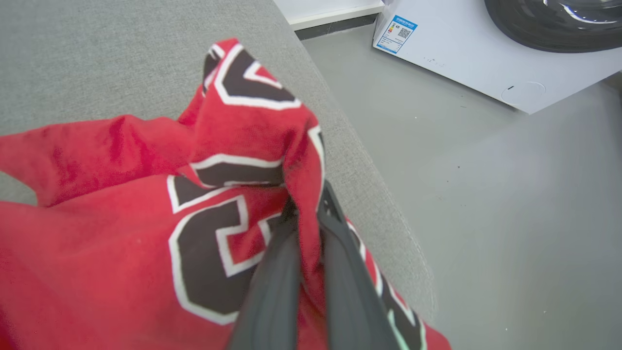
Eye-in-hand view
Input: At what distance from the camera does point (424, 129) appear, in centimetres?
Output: About 68.4 centimetres
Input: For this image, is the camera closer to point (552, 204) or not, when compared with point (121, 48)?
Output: No
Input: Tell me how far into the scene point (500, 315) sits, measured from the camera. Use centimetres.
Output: About 53.3 centimetres
